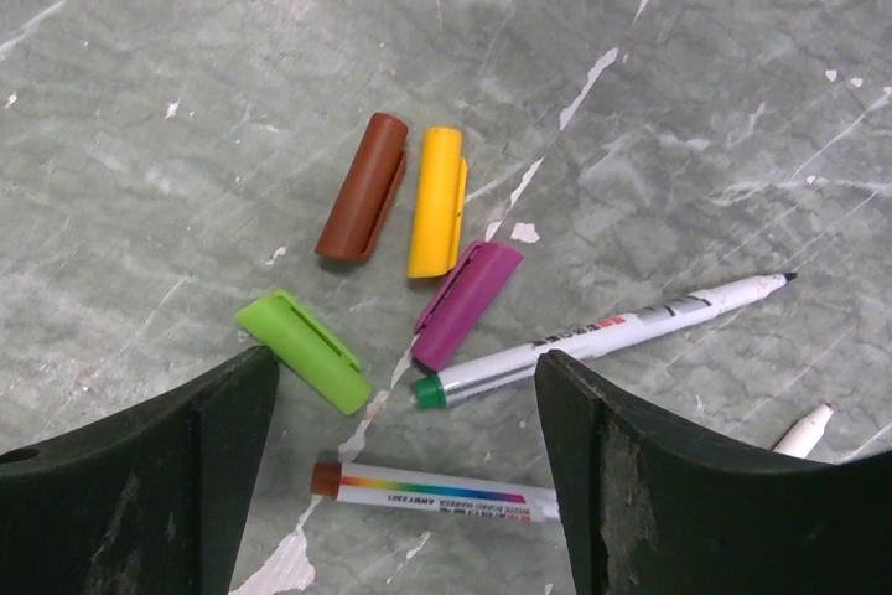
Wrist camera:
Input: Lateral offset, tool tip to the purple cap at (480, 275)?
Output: 2.1 centimeters to the right.
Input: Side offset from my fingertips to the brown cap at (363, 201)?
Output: 1.1 centimeters to the left.
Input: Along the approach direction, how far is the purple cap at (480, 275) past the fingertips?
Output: 2.2 centimeters.
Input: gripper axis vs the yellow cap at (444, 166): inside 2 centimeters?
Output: No.
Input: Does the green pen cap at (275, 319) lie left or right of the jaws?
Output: Left.
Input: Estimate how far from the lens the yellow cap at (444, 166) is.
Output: 14.9 centimeters.
